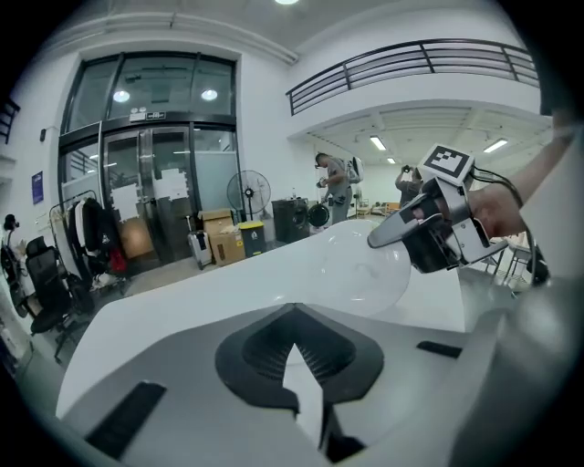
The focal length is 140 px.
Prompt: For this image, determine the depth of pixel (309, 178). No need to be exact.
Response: 365 cm

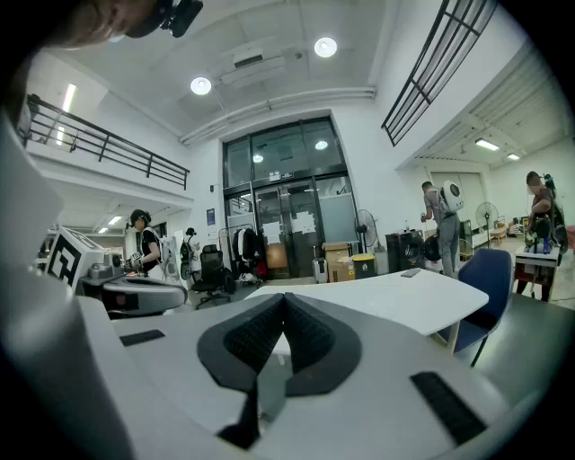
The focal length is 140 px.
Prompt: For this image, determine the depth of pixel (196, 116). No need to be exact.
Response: 316 cm

